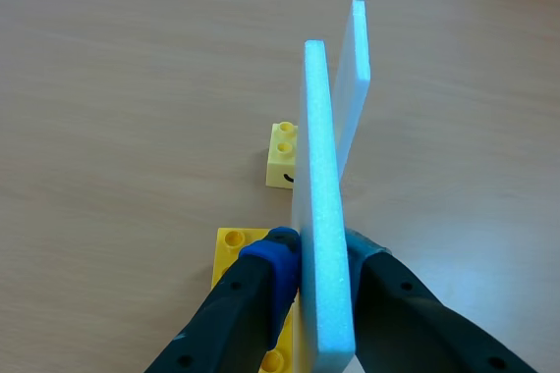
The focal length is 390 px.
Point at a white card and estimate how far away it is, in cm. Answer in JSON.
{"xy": [327, 181], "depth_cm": 9.7}
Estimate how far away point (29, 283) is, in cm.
17.4
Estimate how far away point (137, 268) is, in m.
0.183
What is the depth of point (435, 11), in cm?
34.2
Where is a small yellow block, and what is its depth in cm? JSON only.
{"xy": [283, 156], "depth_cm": 20.2}
